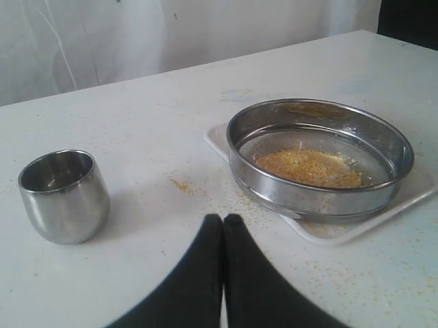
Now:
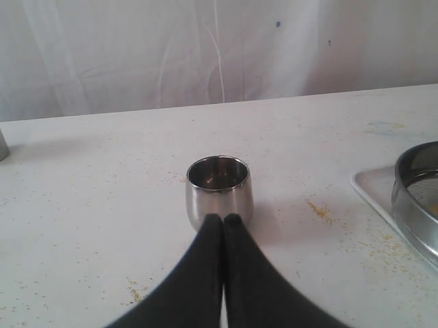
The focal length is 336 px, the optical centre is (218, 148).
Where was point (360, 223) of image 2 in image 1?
[219, 187]
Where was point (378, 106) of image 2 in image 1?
[229, 75]
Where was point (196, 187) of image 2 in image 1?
[32, 192]
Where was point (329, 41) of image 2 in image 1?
[175, 15]
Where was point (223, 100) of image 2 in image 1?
[75, 88]
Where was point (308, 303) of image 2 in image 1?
on the gripper
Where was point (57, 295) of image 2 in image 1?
out of view
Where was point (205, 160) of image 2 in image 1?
[40, 160]
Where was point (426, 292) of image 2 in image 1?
[276, 236]
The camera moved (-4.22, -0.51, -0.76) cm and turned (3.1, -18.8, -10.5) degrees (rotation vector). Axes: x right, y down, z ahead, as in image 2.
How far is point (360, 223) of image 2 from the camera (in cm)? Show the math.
In image 1: (219, 187)
Lens distortion: small
With the camera's turn undone = (219, 187) rotated by (-3.1, 18.8, 10.5) degrees = (324, 218)
Disparity in x = 324 - 360 = -36 px
Pixels from centre = 324 - 218 = 106 px
Depth = (focal length × move right - pixels from centre × move ahead) / disparity = (336 × (-4.22) - 106 × (-0.76)) / (-36) = (-1417.92 - (-80.56)) / (-36) = -1337.36 / (-36) = 37.1 cm
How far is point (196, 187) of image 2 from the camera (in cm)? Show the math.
In image 1: (32, 192)
Lens distortion: small
With the camera's turn undone = (32, 192) rotated by (-3.1, 18.8, 10.5) degrees = (151, 183)
Disparity in x = 151 - 196 = -45 px
Pixels from centre = 151 - 218 = -67 px
Depth = (focal length × move right - pixels from centre × move ahead) / disparity = (336 × (-4.22) - (-67) × (-0.76)) / (-45) = (-1417.92 - 50.92) / (-45) = -1468.84 / (-45) = 32.6 cm
